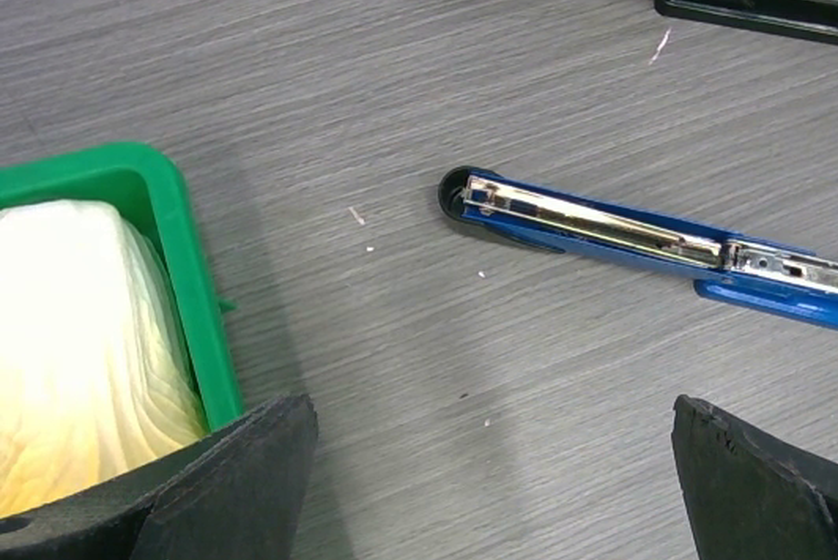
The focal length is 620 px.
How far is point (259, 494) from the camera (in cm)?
11.5
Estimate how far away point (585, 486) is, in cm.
30.3
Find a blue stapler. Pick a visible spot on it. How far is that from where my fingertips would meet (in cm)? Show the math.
Where the fingertips would meet: pixel (491, 410), depth: about 14.9 cm
Blue stapler: pixel (758, 275), depth: about 29.8 cm
Ahead = object depth - fingertip depth = 29.8 - 14.9 = 14.9 cm
Right of the fingertips: about 12.6 cm
Down from the fingertips: about -4.7 cm
Distance = sqrt(ahead^2 + right^2 + down^2) = sqrt(14.9^2 + 12.6^2 + (-4.7)^2) = 20.1 cm
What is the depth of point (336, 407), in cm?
29.1
